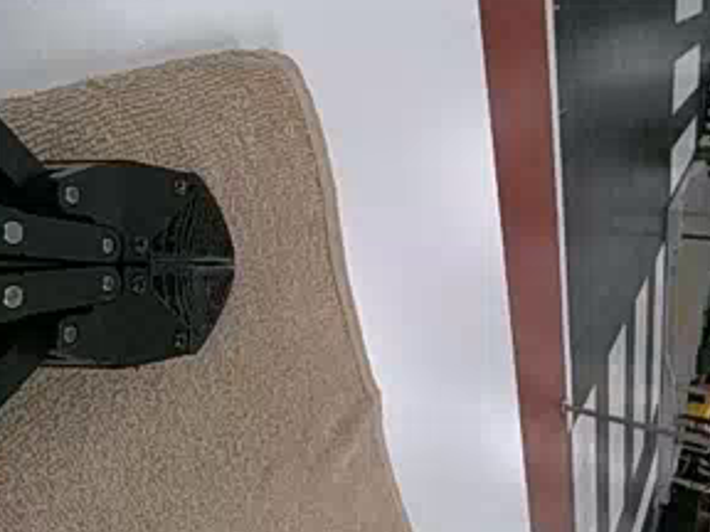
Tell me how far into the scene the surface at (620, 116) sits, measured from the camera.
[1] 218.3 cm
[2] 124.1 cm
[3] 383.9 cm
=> 3
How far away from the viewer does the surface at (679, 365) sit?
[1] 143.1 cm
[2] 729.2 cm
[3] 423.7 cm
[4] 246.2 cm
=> 2
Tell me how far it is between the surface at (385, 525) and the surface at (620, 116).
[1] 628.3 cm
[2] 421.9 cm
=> 2
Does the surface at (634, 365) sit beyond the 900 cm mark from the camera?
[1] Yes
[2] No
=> 2
